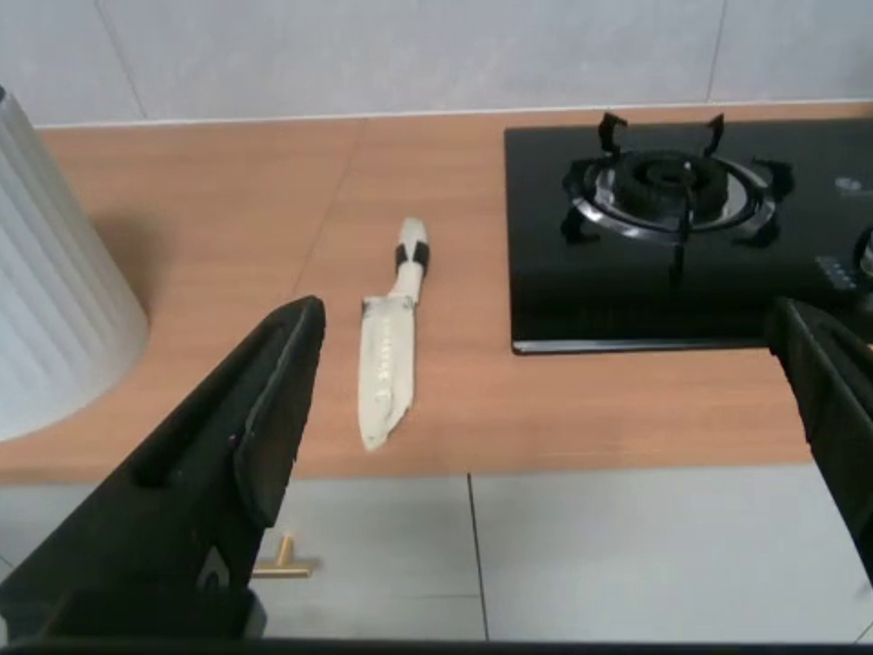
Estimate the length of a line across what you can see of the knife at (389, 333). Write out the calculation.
Physical size ≈ 4.3 cm
Edge pixels: (361, 330), (413, 336)
Size in pixels = sqrt((413 - 361)^2 + (336 - 330)^2) = 52 px
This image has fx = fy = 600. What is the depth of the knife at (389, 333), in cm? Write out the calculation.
Depth = focal length * physical size / size in pixels = 600 * 4.3 / 52 = 49.6 cm
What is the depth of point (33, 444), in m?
0.416
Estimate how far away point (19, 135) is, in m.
0.361
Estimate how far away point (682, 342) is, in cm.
48.2
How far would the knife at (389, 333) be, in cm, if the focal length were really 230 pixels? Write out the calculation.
Depth = focal length * physical size / size in pixels = 230 * 4.3 / 52 = 19.0 cm
